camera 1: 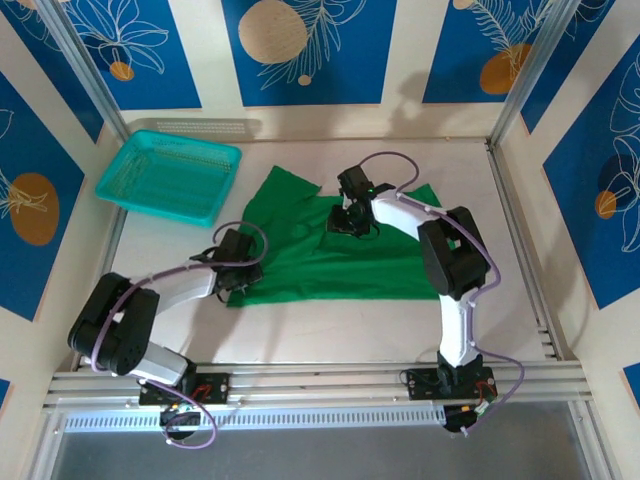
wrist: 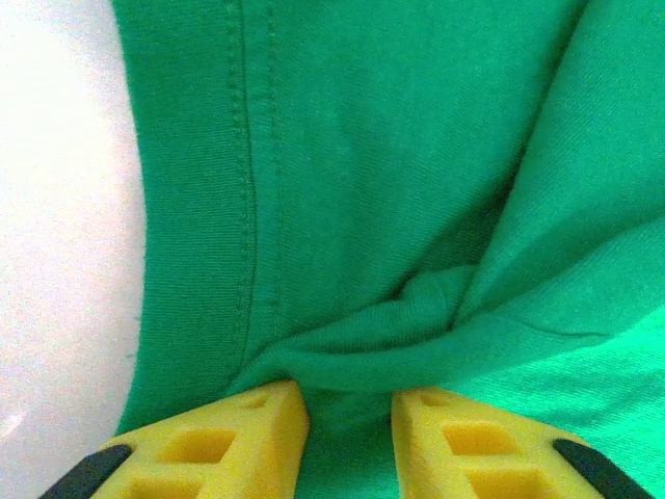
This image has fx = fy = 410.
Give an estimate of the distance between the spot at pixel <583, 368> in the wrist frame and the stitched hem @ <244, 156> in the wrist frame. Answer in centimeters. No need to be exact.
9 centimeters

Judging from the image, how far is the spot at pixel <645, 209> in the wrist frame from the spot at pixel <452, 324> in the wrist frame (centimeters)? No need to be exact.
5 centimeters

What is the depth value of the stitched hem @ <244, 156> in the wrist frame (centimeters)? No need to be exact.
8 centimeters

